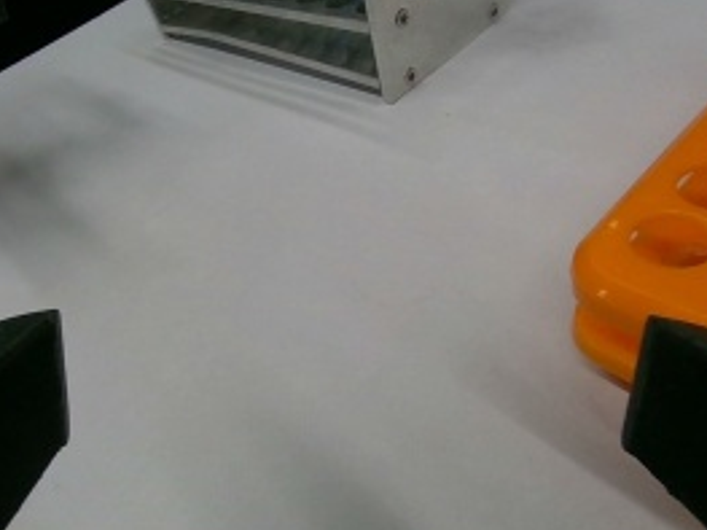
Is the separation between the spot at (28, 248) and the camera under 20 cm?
No.
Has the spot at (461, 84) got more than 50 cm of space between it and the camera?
No.
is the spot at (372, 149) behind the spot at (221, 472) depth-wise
Yes.
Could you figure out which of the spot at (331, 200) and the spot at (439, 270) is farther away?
The spot at (331, 200).
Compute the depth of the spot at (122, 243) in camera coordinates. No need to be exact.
28 cm.
